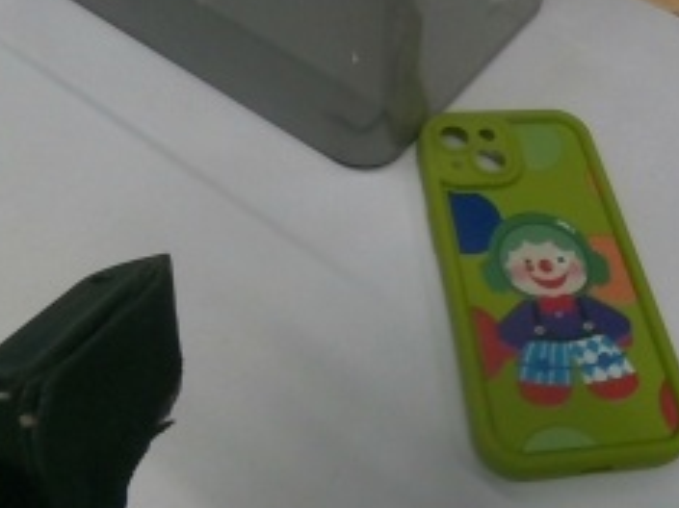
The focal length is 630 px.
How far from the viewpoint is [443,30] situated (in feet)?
0.744

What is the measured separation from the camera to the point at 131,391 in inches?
3.01

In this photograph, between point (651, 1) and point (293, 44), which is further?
point (651, 1)

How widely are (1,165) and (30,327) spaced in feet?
0.721

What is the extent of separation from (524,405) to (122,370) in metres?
0.158

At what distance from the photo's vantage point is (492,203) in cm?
24.5

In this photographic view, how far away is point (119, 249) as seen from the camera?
0.243 m

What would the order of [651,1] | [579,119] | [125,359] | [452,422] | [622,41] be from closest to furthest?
[125,359] < [452,422] < [579,119] < [622,41] < [651,1]

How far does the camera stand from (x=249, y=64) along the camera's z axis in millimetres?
256

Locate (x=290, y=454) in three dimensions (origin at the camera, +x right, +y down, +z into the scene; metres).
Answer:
(-0.015, 0.065, 0.203)

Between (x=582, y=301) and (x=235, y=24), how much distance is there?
6.55 inches

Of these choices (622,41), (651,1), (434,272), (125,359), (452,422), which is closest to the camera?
(125,359)

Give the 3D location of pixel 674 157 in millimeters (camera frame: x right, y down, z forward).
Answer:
(152, -44, 273)

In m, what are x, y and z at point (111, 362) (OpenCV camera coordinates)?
(-0.025, 0.012, 0.072)

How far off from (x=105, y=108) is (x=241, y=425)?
0.514 feet

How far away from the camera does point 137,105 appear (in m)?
0.282

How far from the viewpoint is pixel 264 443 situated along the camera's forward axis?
0.673ft

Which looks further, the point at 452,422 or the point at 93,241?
the point at 93,241

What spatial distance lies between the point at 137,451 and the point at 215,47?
0.713 ft

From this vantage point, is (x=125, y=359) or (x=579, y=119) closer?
(x=125, y=359)

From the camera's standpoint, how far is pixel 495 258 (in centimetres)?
23.1

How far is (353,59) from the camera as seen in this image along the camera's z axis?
0.702 feet

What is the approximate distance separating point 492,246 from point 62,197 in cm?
16.9
